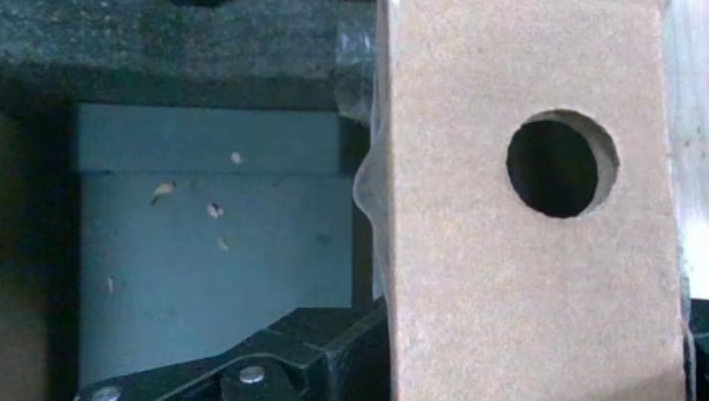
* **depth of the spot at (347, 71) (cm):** 39.6
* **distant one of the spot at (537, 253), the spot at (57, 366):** spot at (57, 366)
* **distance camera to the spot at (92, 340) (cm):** 47.8
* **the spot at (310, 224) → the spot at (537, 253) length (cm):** 37.0
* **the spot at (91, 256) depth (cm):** 48.1
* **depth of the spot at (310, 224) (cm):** 48.1
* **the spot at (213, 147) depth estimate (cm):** 46.1
